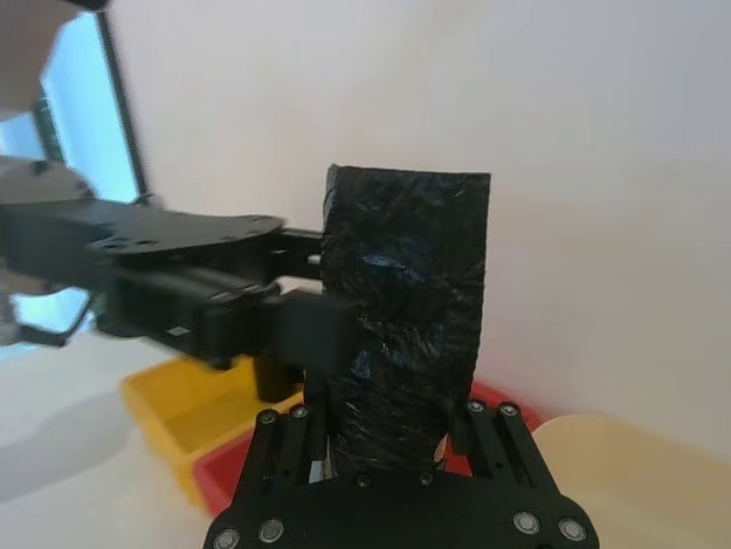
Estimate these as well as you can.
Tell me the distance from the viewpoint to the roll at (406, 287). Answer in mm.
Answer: About 132 mm
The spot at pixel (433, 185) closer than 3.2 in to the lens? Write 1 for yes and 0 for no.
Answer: 0
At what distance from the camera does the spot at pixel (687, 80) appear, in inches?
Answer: About 10.7 in
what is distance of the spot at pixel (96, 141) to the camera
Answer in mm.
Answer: About 974 mm
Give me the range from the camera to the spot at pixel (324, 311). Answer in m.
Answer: About 0.125 m
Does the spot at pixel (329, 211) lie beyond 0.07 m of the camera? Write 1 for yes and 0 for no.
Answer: 1
